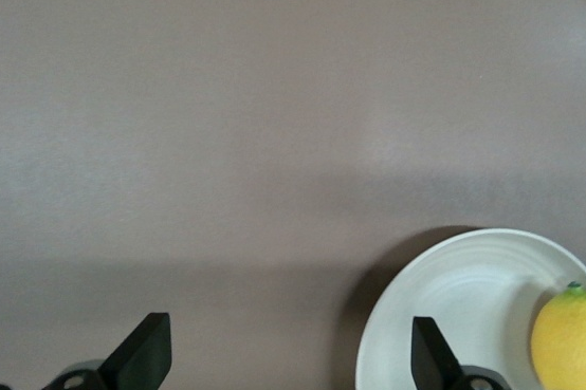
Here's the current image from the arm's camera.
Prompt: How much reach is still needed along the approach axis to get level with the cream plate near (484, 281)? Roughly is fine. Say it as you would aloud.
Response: fourteen centimetres

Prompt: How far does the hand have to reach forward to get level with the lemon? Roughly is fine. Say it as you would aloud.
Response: nine centimetres

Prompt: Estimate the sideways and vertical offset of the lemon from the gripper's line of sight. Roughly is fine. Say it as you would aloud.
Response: right by eighteen centimetres and down by five centimetres

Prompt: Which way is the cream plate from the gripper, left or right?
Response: right

